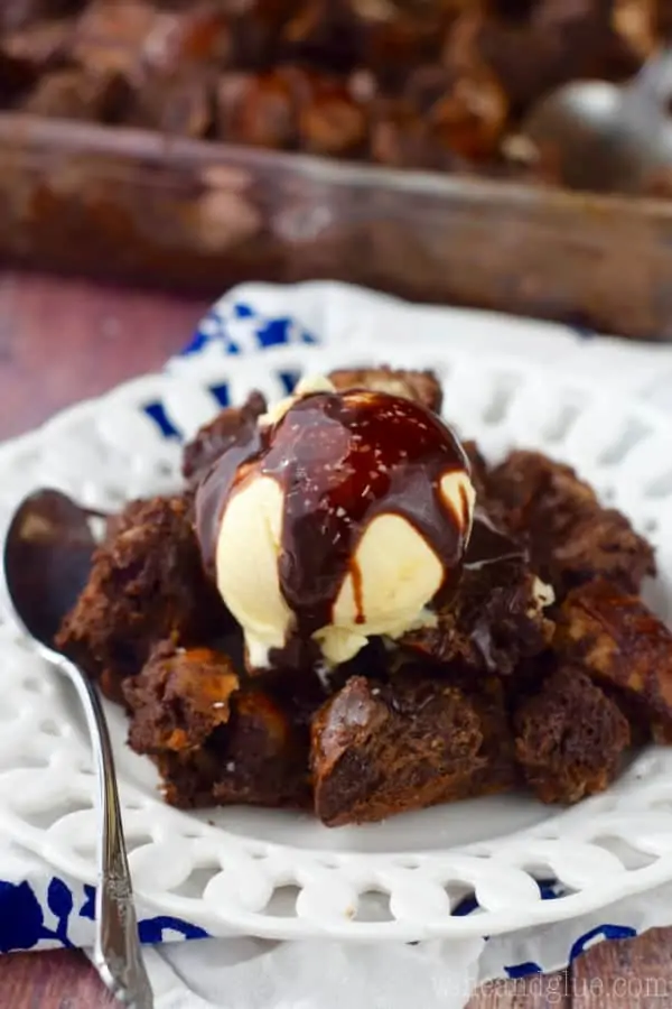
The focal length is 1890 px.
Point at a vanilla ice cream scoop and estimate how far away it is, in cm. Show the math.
Pixel: (335, 521)
Opposite edges: (230, 609), (449, 429)
Span in the image = sqrt((449 - 230)^2 + (609 - 429)^2) = 283 px
Real span: about 5.5 cm
Distance from the camera = focal length * real span / span in the image = 1890 * 5.5 / 283 = 36.7 cm
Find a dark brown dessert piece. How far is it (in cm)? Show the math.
Pixel: (142, 594)
Opposite edges: (95, 677), (187, 502)
Span in the image = sqrt((187 - 95)^2 + (677 - 502)^2) = 198 px
Real span: about 4.0 cm
Distance from the camera = focal length * real span / span in the image = 1890 * 4.0 / 198 = 38.2 cm
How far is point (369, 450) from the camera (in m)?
0.36
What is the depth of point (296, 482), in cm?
36.4
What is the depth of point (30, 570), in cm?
40.1
